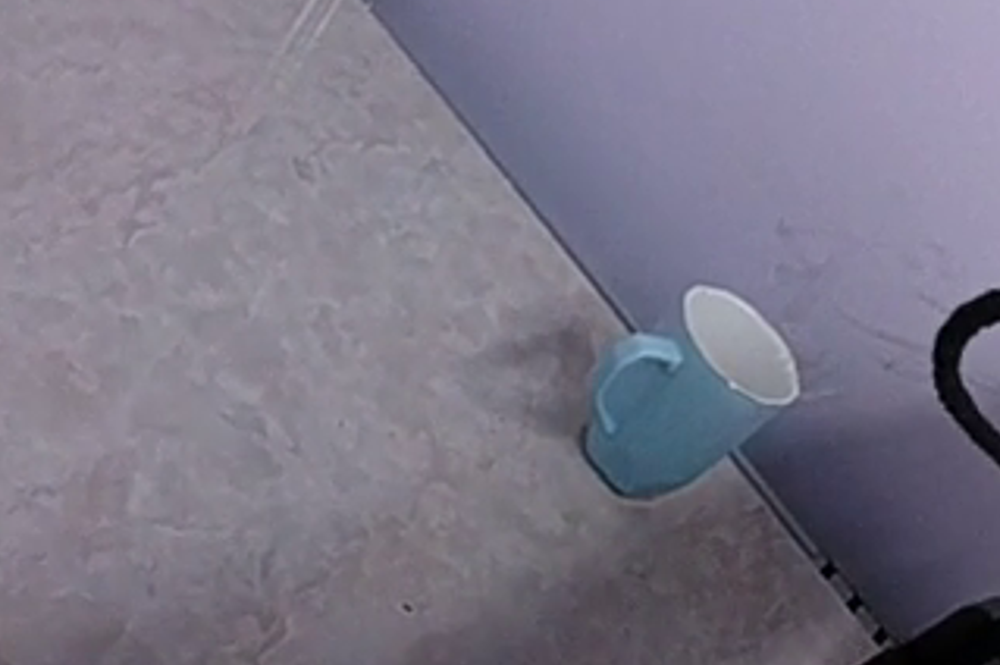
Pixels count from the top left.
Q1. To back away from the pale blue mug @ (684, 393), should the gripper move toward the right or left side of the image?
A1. Left

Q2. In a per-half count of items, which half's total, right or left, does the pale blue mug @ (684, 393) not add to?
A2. Left

